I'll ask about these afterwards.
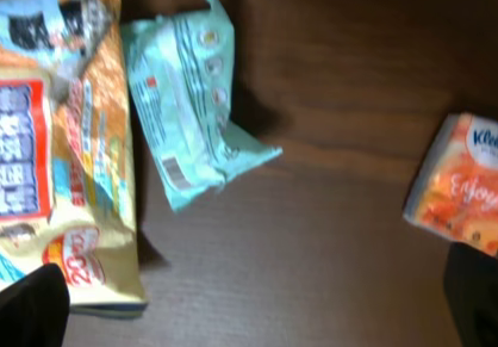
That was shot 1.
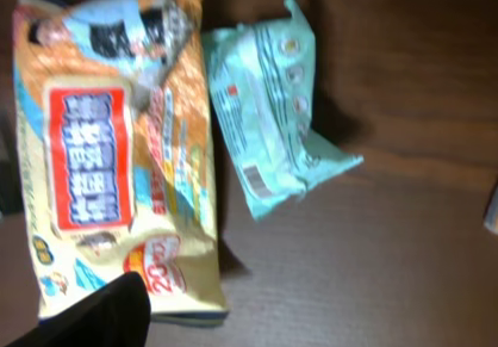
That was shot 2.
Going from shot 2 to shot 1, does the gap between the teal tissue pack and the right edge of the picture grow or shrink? Grow.
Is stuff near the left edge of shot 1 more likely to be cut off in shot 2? No.
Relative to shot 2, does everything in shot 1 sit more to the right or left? Left.
